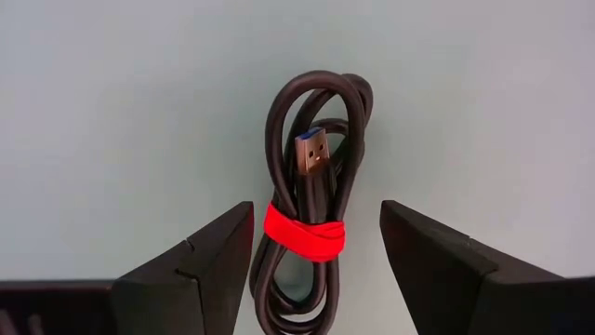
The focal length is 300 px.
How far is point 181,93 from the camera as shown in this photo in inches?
4.89

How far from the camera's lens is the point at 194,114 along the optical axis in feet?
0.419

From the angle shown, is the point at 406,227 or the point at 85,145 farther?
the point at 85,145

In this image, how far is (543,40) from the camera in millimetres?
113

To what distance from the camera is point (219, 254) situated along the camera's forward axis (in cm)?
7.1

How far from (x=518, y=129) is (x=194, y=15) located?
0.139 m

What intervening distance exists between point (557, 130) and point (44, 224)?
243mm

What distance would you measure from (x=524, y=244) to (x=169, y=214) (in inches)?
6.92

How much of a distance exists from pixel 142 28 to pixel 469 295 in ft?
0.441

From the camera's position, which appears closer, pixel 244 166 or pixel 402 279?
pixel 402 279

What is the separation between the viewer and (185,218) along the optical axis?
0.147 metres

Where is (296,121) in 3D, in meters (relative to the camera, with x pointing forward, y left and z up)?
(0.105, 0.000, 0.016)

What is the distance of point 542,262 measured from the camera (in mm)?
152

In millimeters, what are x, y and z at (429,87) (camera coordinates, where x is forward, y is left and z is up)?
(121, -54, 32)

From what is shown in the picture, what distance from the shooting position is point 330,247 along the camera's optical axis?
112 mm

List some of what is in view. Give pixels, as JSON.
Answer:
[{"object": "red band", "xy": [311, 234]}]

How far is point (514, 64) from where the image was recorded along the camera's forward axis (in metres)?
0.116

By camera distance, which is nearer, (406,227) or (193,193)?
(406,227)
